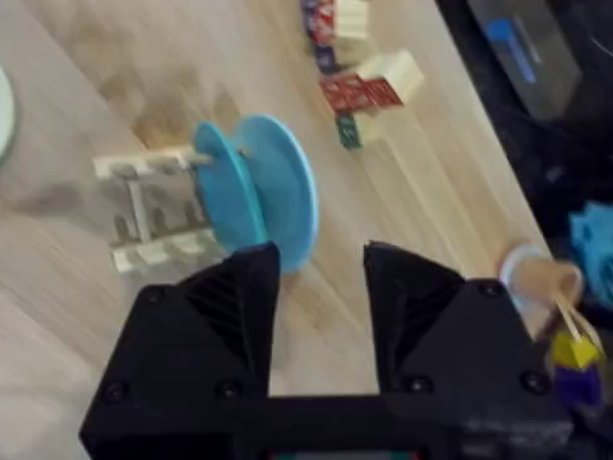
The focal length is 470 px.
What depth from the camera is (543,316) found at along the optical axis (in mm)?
629

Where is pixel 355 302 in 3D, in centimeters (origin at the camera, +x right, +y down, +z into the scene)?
(5.0, 7.2, 46.8)

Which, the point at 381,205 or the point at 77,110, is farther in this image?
the point at 381,205

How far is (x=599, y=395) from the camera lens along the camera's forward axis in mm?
1539

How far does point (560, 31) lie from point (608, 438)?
63.78 inches

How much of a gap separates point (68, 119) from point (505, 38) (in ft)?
5.914

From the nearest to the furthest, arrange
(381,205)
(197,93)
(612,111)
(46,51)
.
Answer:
1. (46,51)
2. (197,93)
3. (381,205)
4. (612,111)

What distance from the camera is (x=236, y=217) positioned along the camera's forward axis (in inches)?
11.97

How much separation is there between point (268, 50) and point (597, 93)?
2.314 meters

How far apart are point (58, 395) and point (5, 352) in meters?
0.049

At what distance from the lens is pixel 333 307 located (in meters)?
0.456

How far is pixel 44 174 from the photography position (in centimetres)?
32.2

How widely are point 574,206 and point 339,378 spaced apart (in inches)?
71.40

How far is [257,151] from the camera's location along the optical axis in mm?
328

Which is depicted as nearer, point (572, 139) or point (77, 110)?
point (77, 110)

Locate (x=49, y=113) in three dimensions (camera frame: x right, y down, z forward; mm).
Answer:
(-173, -79, 318)

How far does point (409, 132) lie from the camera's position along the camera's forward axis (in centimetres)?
47.3

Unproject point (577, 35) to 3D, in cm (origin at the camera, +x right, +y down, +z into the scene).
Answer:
(119.8, -86.1, 201.6)

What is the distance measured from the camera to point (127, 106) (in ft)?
1.120

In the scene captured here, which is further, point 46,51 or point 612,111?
point 612,111

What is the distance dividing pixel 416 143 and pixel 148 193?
0.891 feet

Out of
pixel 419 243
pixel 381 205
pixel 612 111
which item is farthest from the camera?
pixel 612 111

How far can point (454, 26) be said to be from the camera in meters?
1.716
